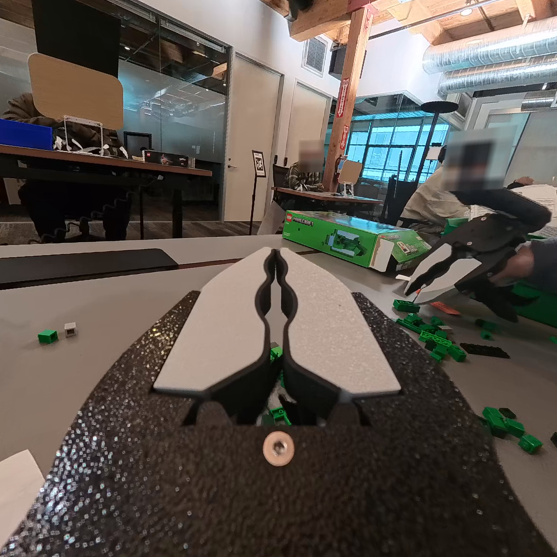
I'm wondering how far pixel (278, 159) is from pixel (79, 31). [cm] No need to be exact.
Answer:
380 cm
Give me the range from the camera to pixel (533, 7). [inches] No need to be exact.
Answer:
117 in
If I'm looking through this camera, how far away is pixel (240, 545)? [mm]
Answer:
40 mm
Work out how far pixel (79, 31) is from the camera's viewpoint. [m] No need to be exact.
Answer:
1.01 m
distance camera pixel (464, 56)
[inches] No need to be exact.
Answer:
145 in
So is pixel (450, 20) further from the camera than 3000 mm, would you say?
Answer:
yes
